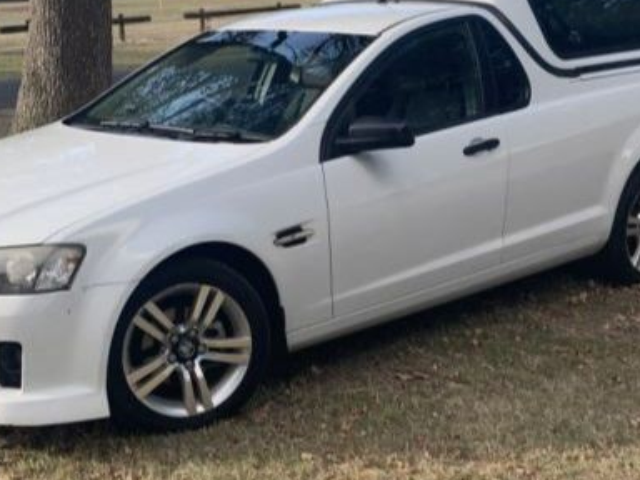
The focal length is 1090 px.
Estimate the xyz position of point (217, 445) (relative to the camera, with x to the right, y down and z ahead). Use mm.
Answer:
(-394, 790, 4245)

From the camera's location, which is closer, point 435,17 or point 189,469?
point 189,469

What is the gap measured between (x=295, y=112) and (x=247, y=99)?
36 cm

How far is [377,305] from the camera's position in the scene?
4918 mm

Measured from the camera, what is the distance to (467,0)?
5595 millimetres

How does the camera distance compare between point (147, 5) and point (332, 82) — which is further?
point (147, 5)

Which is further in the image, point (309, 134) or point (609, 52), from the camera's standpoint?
point (609, 52)

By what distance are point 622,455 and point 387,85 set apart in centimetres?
194

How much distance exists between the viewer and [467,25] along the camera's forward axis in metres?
5.39

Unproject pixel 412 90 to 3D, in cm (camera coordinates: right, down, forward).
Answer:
(43, -70, 508)

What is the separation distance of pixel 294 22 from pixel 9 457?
259cm

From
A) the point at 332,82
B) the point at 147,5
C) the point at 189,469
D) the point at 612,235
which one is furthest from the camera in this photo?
the point at 147,5

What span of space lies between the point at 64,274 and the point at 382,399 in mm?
1489

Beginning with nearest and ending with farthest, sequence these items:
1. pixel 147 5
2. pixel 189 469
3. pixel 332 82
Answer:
pixel 189 469, pixel 332 82, pixel 147 5

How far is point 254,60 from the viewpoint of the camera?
532cm

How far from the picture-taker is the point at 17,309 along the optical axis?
3.95m

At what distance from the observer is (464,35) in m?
5.37

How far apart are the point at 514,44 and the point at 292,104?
1349mm

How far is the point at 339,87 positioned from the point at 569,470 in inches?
75.4

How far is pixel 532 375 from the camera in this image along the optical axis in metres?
4.92

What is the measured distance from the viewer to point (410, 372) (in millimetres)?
4996

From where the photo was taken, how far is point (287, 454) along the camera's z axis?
417cm

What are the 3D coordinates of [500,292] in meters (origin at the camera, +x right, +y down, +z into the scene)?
(1.02, 0.30, 6.18)
